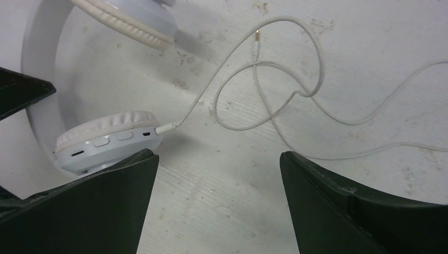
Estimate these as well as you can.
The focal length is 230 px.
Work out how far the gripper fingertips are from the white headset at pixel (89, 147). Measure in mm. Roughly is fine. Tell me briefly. That's about 96 mm.
